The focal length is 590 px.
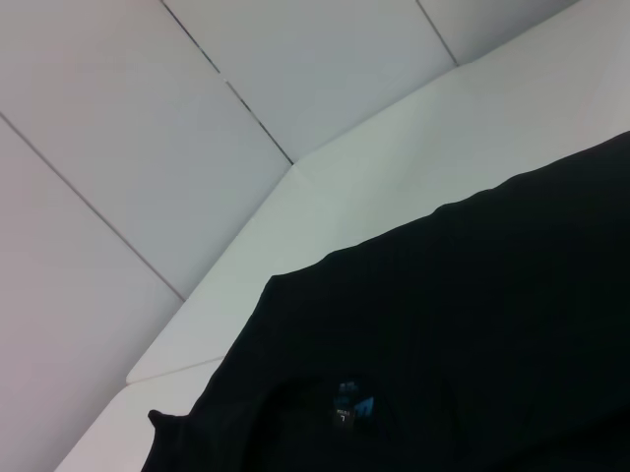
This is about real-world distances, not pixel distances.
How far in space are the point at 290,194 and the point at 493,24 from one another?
0.434 meters

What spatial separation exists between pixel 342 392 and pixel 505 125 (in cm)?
37.4

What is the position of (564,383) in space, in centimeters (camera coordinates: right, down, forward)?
(12.9, 7.7, 31.8)

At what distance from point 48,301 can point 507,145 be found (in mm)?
660

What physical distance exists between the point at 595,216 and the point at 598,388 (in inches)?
5.95

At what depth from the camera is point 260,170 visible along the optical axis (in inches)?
46.52

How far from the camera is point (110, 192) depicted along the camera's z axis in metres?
0.965

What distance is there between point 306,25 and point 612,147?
0.697 metres

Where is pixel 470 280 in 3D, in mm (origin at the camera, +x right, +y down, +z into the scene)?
(110, 32, 442)

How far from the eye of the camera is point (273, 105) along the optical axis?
1.173 m

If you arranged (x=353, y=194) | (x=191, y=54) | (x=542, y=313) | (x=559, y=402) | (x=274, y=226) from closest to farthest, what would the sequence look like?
(x=559, y=402), (x=542, y=313), (x=353, y=194), (x=274, y=226), (x=191, y=54)

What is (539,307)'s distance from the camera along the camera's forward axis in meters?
0.378

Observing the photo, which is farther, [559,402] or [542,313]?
[542,313]

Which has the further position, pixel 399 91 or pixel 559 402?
pixel 399 91

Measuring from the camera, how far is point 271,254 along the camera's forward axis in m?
0.868

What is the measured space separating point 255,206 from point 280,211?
5.52 inches

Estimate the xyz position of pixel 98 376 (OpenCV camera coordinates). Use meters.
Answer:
(-0.326, 0.205, 0.885)

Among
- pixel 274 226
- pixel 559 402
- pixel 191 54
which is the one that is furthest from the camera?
pixel 191 54

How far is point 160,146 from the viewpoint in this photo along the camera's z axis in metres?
1.045

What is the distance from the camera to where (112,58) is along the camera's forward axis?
102.4 centimetres

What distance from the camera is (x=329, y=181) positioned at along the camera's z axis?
0.968 m

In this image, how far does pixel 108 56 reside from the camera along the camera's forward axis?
1.020m

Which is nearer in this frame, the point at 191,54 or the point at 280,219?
the point at 280,219
